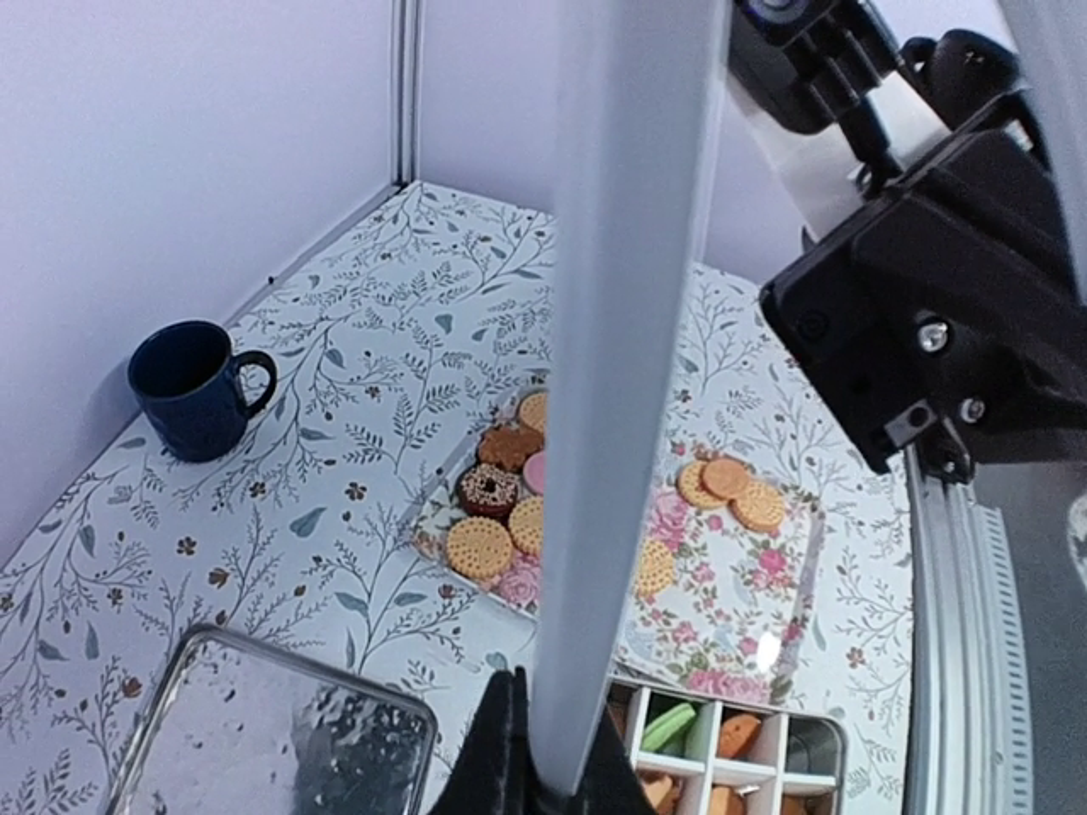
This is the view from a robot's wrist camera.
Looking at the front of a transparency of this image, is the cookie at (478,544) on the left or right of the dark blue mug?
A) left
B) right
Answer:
B)
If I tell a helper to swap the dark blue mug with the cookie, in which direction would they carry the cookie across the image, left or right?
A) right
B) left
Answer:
B)
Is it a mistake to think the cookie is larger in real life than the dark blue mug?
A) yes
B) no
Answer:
A)
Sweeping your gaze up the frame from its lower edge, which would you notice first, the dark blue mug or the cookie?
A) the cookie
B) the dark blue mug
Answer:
A)
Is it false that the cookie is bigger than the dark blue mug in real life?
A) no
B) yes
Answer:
B)
